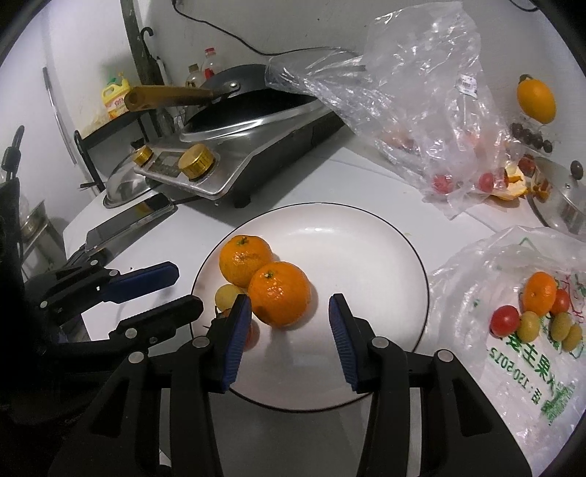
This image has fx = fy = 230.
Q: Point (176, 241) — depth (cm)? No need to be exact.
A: 27 cm.
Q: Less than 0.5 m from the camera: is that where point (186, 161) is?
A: Yep.
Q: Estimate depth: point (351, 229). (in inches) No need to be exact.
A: 8 in.
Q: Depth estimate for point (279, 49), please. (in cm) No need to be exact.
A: 46 cm.
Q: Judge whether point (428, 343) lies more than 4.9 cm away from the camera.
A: Yep.
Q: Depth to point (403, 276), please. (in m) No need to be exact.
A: 0.15 m.
